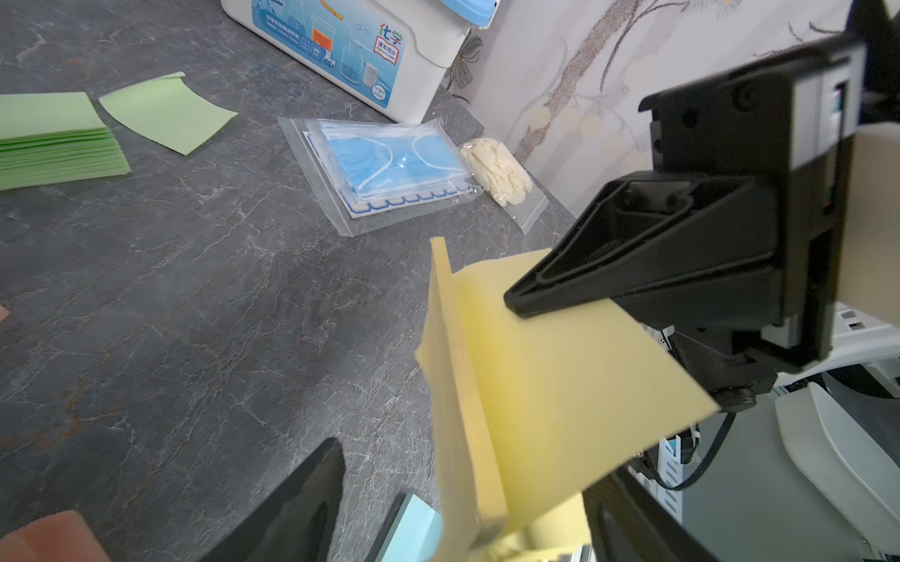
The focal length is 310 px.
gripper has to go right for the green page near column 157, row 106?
No
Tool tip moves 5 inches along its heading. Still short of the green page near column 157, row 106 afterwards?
Yes
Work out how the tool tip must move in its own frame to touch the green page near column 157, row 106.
Left by 11.0 inches / up by 3.5 inches / forward by 10.5 inches
